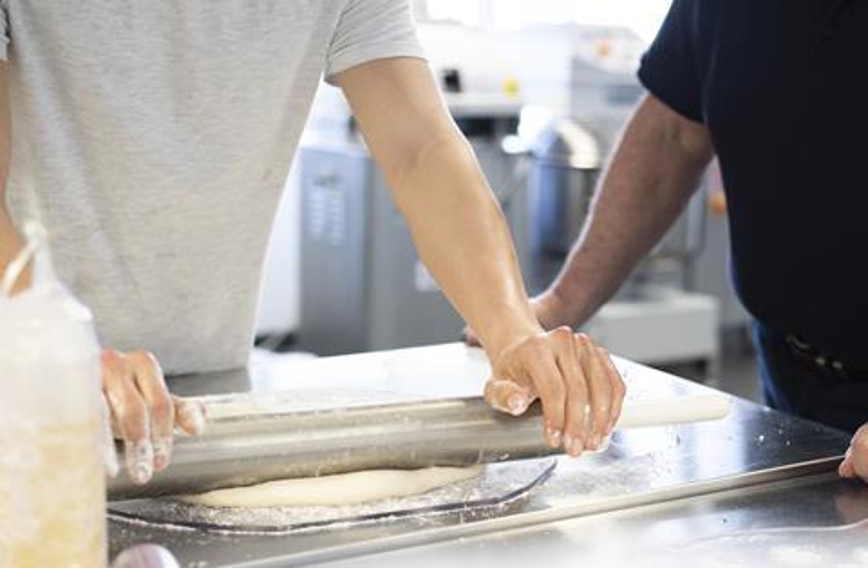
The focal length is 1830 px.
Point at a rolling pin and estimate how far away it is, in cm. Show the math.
Pixel: (375, 442)
Edges: (109, 485), (727, 404)
Size in pixels = sqrt((727 - 109)^2 + (485 - 404)^2) = 623 px
Physical size: about 50.0 cm
Depth = focal length * physical size / size in pixels = 1830 * 50.0 / 623 = 146.9 cm
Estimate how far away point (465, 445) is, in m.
1.501
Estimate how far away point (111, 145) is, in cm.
169.6
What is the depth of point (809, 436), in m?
1.670
